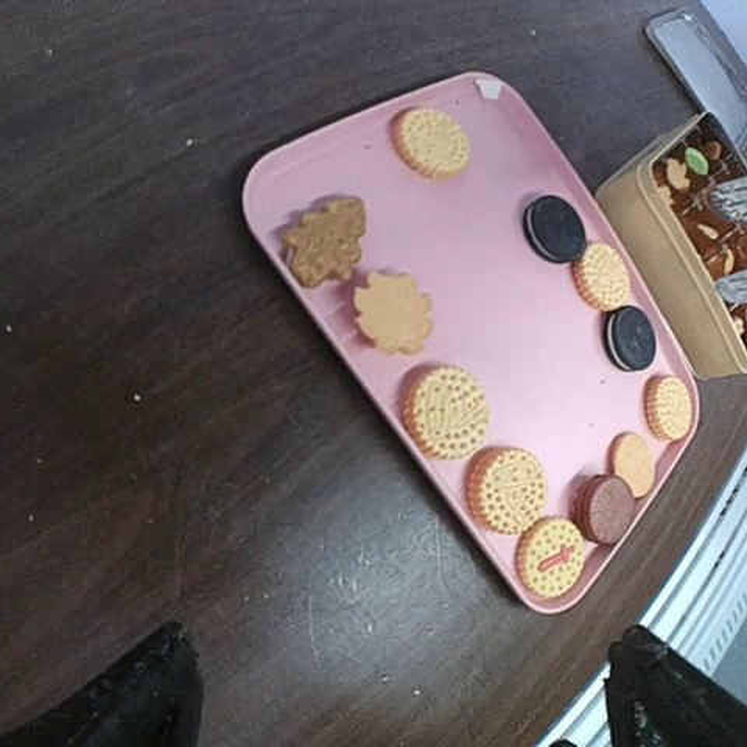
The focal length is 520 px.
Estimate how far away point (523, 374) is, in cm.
30.2
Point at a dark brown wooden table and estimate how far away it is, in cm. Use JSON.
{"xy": [77, 405], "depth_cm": 20.3}
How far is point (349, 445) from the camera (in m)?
0.255
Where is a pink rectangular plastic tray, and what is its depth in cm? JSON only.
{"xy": [495, 333], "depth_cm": 29.7}
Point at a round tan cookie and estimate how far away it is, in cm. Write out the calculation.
Position in the image: (447, 408)
Edges: (444, 366), (444, 459)
Apparent span = 459 - 366 = 93 px
Real span ≈ 4.8 cm
Distance = focal length · real span / apparent span = 520 · 4.8 / 93 = 26.8 cm
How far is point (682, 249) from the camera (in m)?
0.315
